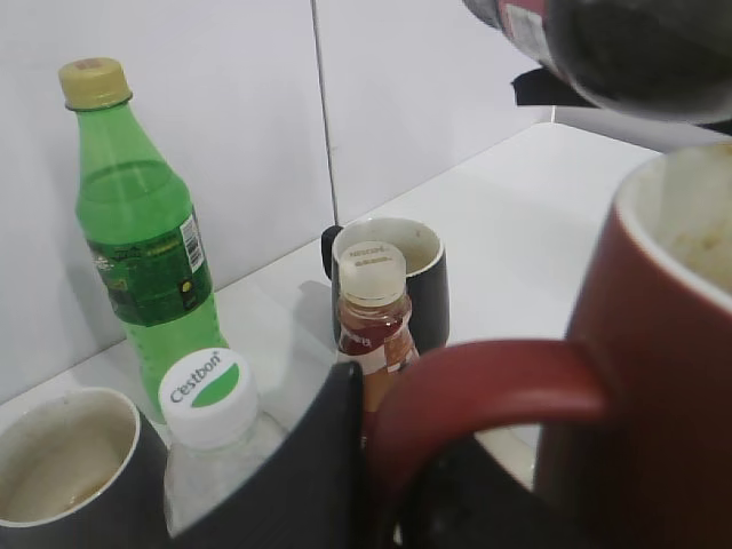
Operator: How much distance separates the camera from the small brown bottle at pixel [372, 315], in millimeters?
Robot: about 275 millimeters
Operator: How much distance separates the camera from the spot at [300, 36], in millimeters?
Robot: about 482 millimeters
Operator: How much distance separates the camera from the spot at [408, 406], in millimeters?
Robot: about 77 millimeters
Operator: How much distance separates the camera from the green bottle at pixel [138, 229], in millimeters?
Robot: about 308 millimeters
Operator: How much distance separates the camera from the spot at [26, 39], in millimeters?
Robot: about 342 millimeters
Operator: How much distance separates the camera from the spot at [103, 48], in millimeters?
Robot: about 376 millimeters
